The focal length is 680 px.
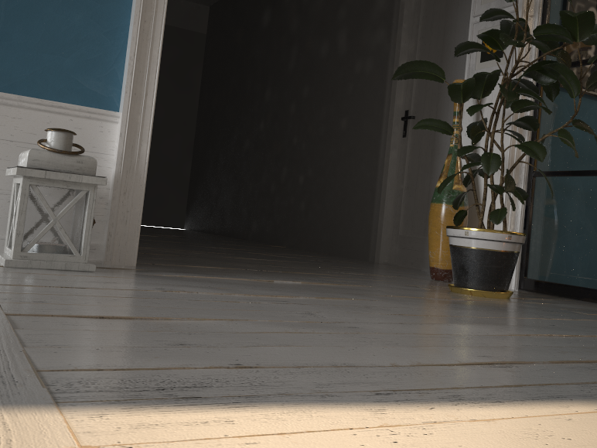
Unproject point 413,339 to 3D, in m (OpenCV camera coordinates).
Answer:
(0.26, 0.26, 1.58)

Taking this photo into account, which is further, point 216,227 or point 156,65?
point 216,227

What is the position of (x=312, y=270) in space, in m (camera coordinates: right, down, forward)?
(0.07, 0.24, 3.55)

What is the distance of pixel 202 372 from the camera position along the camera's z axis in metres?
1.05

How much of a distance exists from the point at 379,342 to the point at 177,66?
26.3ft

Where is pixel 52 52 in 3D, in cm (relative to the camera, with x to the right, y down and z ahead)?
(-93, -65, 259)

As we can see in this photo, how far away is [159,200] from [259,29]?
2703 mm

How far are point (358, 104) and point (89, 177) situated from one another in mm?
3515

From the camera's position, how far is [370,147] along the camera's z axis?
5323 millimetres

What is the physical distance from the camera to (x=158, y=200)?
8.94 metres

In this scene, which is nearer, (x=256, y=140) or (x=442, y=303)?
(x=442, y=303)

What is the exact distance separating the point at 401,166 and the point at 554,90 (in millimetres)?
1984

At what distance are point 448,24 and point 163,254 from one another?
8.68ft

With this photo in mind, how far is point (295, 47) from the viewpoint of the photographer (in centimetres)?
666

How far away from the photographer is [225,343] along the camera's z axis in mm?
1296

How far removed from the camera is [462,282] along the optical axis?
303 cm

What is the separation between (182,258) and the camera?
3458 millimetres

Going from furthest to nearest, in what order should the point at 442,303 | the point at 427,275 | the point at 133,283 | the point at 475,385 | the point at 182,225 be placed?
the point at 182,225 → the point at 427,275 → the point at 442,303 → the point at 133,283 → the point at 475,385

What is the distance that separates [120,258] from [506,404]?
6.46 ft

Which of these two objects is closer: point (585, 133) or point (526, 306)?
point (526, 306)

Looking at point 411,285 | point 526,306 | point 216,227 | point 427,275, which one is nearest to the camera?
point 526,306

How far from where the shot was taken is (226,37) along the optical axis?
8.42m

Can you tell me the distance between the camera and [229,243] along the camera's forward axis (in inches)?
235
